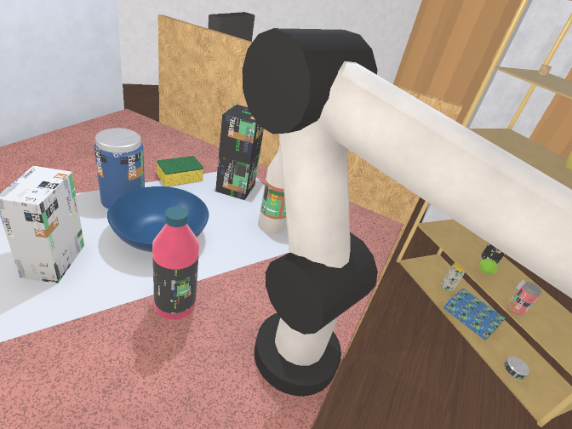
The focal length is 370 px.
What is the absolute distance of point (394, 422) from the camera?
4.276ft

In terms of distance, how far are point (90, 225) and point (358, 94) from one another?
1.940ft

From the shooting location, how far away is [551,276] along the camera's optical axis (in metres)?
0.314

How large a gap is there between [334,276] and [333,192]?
9.5 centimetres

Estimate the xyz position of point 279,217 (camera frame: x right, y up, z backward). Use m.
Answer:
(-0.014, -0.006, -0.772)

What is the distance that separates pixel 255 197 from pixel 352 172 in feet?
1.132

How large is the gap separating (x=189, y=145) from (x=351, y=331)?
695 millimetres

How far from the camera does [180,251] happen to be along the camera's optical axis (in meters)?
0.505

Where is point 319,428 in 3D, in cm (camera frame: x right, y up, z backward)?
(10.9, -70.4, -123.7)

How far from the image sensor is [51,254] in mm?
553

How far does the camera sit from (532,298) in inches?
55.82

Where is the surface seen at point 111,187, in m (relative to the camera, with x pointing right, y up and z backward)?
(-0.340, 0.053, -0.718)

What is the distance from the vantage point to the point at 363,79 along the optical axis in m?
0.347

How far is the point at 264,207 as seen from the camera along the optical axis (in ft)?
2.522

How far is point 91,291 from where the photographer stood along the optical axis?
589mm

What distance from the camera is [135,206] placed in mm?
737
